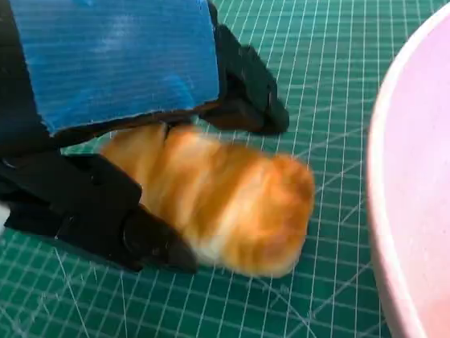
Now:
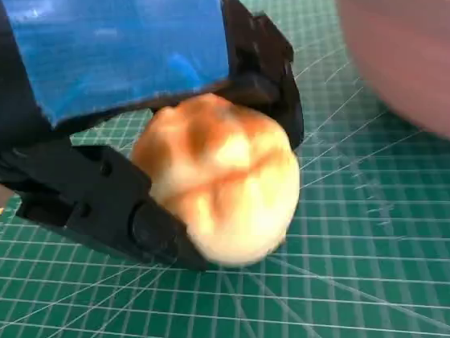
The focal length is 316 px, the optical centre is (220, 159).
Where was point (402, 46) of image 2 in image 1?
out of view
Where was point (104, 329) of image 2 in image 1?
out of view
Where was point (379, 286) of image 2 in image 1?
out of view
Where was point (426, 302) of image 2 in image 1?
out of view
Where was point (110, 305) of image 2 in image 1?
out of view
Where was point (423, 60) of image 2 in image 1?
out of view
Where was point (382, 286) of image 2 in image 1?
out of view
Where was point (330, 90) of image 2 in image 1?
[344, 238]
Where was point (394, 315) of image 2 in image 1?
out of view
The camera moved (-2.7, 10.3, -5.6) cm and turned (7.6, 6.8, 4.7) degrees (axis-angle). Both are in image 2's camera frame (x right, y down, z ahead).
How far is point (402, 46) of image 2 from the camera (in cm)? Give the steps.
Match in image 1: out of view, so can't triangulate
Depth by eye ≈ 12.1 cm
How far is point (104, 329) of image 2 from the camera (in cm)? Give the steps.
Match in image 1: out of view, so can't triangulate
Depth by eye ≈ 13.3 cm
